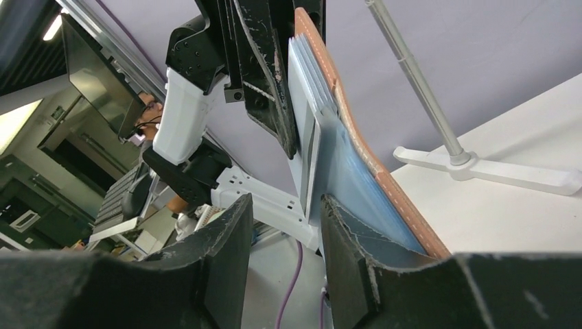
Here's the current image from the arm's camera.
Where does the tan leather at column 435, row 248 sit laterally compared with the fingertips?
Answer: Right 48 millimetres
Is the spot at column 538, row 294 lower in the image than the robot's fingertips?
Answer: Yes
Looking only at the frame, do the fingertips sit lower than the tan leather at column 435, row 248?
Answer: No
